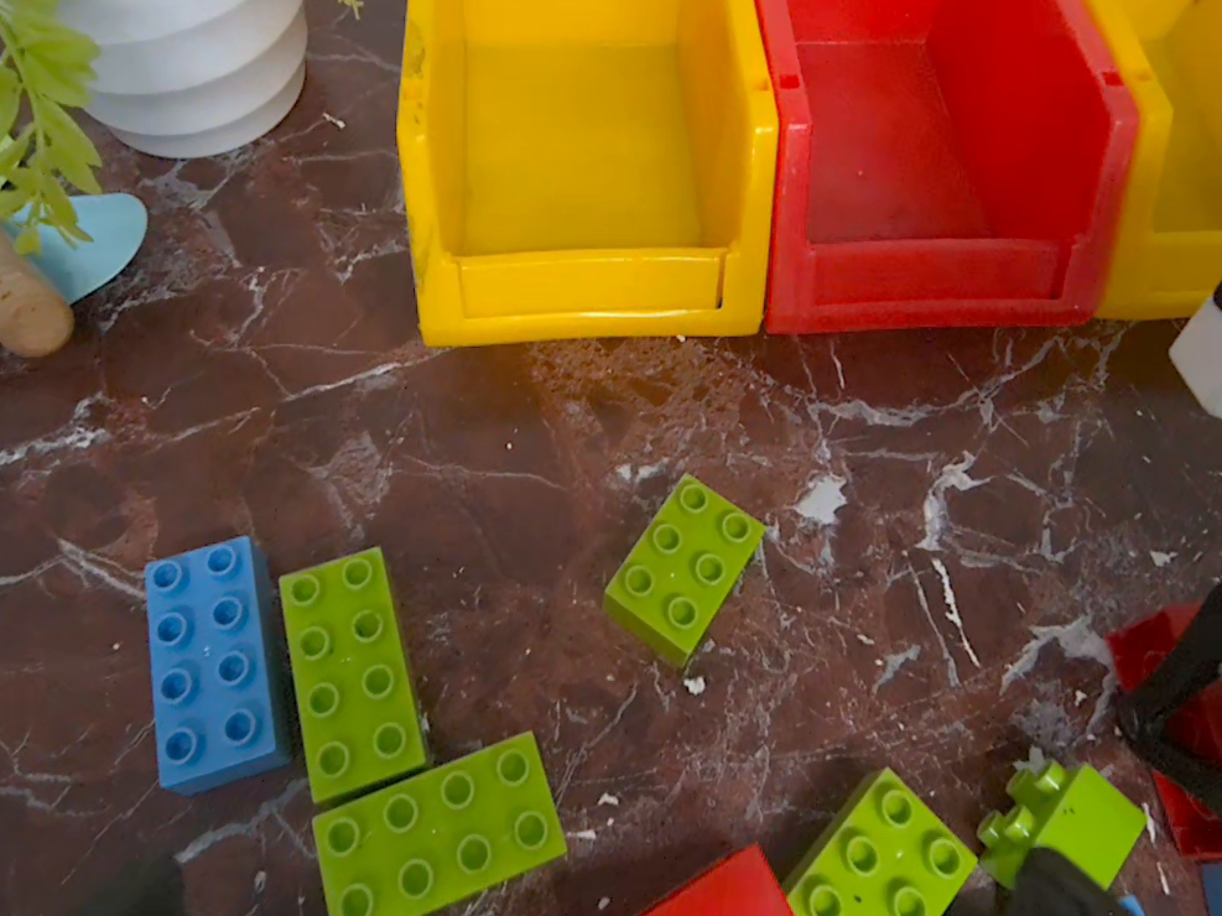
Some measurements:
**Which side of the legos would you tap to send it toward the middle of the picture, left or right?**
left

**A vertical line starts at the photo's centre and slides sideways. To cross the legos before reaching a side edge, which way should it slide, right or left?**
left

